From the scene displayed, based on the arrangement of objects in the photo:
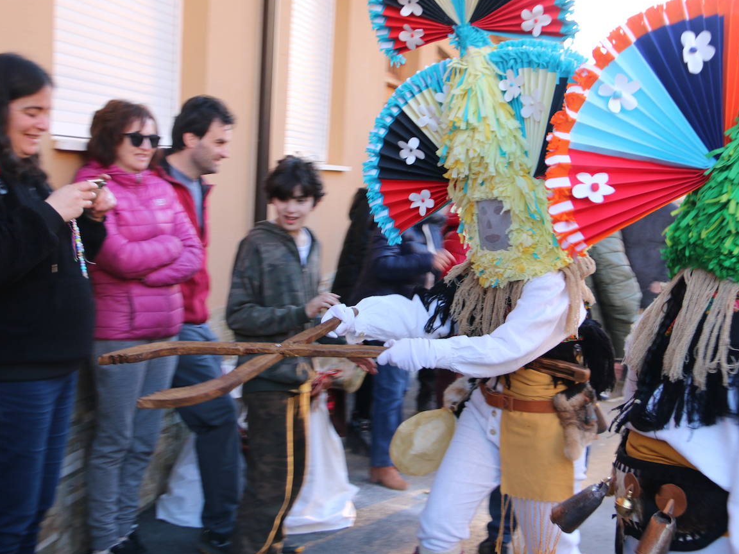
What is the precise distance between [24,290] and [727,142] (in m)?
1.99

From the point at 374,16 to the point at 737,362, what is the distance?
152cm

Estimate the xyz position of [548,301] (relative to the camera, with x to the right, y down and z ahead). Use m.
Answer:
(0.55, 0.08, 2.27)

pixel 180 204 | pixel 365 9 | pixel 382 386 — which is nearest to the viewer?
pixel 180 204

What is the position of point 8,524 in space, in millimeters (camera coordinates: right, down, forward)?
(-1092, 748, 2288)

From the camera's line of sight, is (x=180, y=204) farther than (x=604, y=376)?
Yes

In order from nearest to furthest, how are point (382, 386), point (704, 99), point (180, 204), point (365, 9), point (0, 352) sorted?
1. point (704, 99)
2. point (0, 352)
3. point (180, 204)
4. point (382, 386)
5. point (365, 9)

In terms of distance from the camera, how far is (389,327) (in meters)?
2.59

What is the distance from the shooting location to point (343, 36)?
6681 mm

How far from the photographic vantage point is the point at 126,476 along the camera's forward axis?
3.08m

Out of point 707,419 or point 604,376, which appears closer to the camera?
point 707,419

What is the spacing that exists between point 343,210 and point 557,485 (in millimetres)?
5037

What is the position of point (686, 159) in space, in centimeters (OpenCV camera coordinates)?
(78, -29, 179)

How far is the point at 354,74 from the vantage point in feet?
22.7

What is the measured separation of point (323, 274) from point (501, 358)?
177 inches

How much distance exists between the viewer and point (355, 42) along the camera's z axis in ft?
22.6

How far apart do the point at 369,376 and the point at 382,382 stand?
0.41 meters

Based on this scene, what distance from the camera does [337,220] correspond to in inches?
280

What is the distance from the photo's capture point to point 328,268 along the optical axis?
22.6ft

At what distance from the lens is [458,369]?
2252 mm

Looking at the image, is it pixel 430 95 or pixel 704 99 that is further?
pixel 430 95

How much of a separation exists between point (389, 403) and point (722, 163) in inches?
109

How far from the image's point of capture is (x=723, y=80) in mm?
1739
